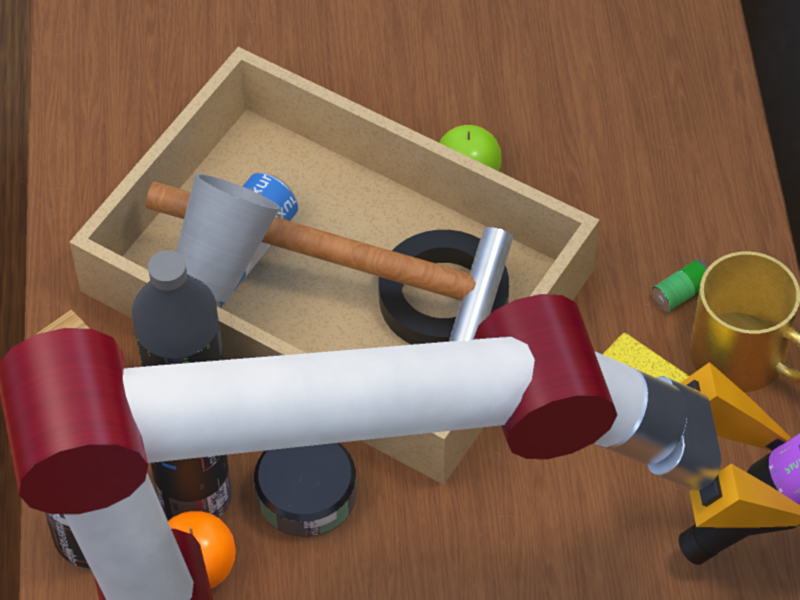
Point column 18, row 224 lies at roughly two hundred ninety-nine centimetres from the camera.
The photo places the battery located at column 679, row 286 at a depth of one hundred ninety-seven centimetres.
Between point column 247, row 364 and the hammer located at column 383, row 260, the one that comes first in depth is point column 247, row 364.
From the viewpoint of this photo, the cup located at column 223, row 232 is one hundred eighty-eight centimetres away.
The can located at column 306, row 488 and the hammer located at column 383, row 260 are twenty-two centimetres apart.
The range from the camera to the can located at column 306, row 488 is one hundred eighty-five centimetres.
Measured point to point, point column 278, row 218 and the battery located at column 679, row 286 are thirty-six centimetres apart.
